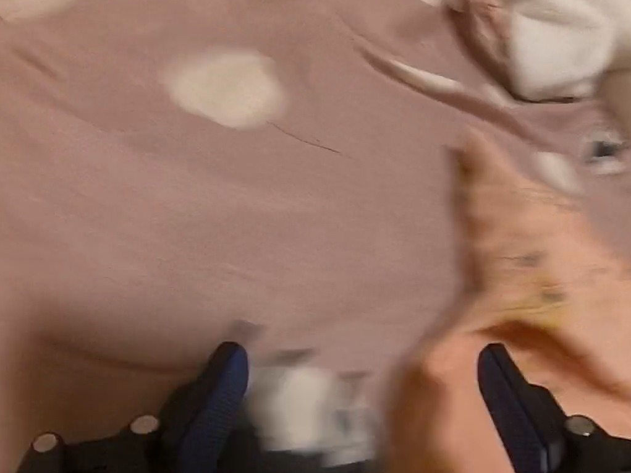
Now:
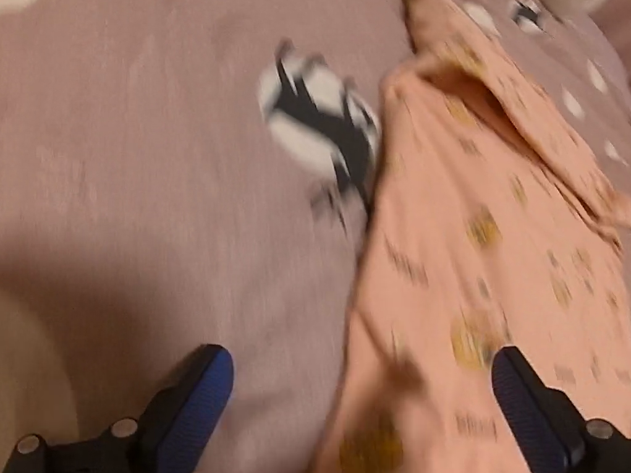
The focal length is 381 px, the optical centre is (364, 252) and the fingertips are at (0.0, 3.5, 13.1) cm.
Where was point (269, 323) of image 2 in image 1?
out of view
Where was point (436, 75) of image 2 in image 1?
[496, 326]
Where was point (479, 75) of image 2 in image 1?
[556, 324]
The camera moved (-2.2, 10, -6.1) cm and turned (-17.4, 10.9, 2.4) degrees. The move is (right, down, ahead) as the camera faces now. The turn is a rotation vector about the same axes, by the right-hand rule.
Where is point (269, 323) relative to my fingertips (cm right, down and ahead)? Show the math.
Match in image 1: out of view, so can't triangulate
Depth ≈ 11.9 cm
Right of the camera ≈ -3.1 cm
Down from the camera ≈ 2.3 cm
From the fingertips = (right, down, depth) − fingertips = (-3.1, 2.3, 11.9) − (0.0, 3.5, 13.1) = (-3.1, -1.2, -1.2) cm
Would closing now pinch that exact spot? maybe
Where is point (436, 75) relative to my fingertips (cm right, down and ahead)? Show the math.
Match in image 1: (496, 326)
Lens distortion: too large to triangulate
Depth ≈ 23.3 cm
Right of the camera ≈ 4.8 cm
Down from the camera ≈ -11.9 cm
From the fingertips = (right, down, depth) − fingertips = (4.8, -11.9, 23.3) − (0.0, 3.5, 13.1) = (4.8, -15.4, 10.2) cm
Would closing now pinch that exact spot? no
